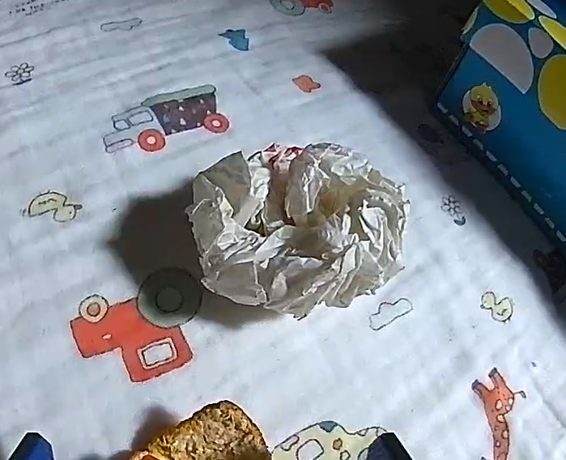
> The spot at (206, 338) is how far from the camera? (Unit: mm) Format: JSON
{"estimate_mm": 159}
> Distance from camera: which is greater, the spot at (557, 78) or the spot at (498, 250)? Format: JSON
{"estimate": "spot at (498, 250)"}
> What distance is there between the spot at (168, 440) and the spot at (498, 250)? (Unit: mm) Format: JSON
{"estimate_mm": 174}
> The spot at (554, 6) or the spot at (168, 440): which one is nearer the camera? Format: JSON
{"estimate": "spot at (168, 440)"}
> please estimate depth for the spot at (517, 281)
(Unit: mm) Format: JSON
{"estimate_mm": 218}
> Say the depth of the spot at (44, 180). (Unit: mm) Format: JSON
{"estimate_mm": 173}
